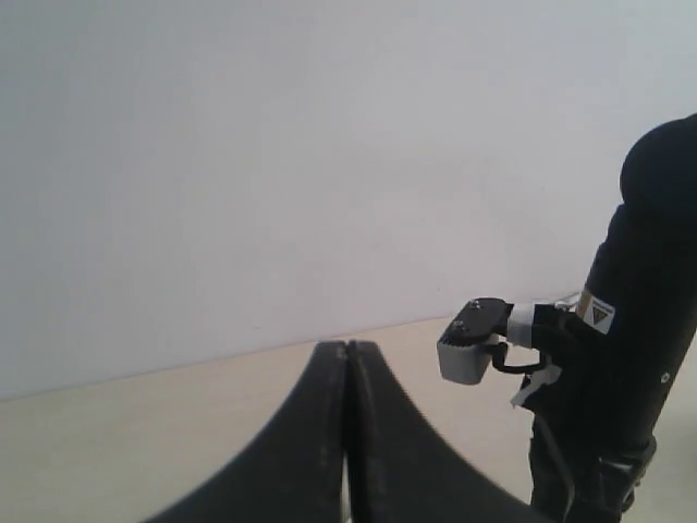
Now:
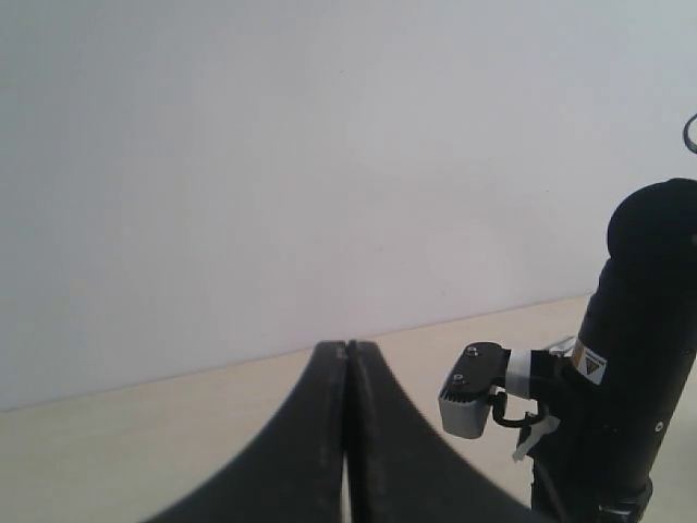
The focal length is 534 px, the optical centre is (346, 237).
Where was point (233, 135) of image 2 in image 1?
[230, 127]
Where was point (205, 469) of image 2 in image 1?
[200, 461]
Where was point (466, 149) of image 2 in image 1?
[465, 143]
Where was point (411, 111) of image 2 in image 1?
[409, 104]
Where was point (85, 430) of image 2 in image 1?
[79, 423]
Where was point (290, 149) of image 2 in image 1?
[287, 142]
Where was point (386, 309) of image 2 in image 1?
[382, 304]
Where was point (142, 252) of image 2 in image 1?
[137, 244]
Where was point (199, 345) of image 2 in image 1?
[195, 338]
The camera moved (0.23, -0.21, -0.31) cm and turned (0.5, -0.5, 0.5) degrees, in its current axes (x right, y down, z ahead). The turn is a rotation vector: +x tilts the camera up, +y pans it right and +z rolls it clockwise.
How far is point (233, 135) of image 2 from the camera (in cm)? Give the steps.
In image 1: (230, 127)
Lens distortion: small
Corrected for the turn = (230, 127) rotated by (-0.5, 0.5, -0.5) degrees = (234, 133)
Shift in y = 133 − 135 = -2 px, too small to triangulate
Depth ≈ 60.1 cm
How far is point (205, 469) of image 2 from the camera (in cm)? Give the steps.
In image 1: (200, 461)
Lens distortion: small
Corrected for the turn = (200, 461) rotated by (-0.5, 0.5, -0.5) degrees = (206, 467)
Shift in y = 467 − 469 = -2 px, too small to triangulate
Depth ≈ 53.9 cm
